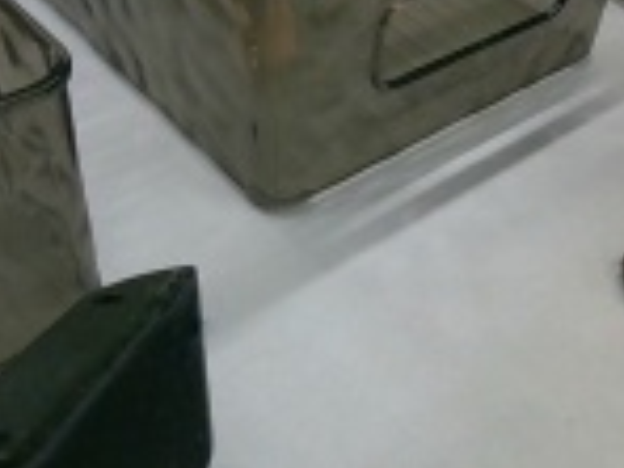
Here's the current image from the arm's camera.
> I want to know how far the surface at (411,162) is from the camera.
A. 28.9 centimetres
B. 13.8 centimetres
A. 28.9 centimetres
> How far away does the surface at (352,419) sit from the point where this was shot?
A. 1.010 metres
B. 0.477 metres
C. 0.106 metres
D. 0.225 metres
D. 0.225 metres
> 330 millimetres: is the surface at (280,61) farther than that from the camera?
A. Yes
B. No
B. No
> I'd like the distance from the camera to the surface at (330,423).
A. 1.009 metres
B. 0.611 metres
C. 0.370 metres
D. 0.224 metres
D. 0.224 metres
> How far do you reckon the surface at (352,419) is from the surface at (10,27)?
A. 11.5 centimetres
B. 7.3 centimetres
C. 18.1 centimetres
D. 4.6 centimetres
A. 11.5 centimetres
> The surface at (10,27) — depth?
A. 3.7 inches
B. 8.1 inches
B. 8.1 inches
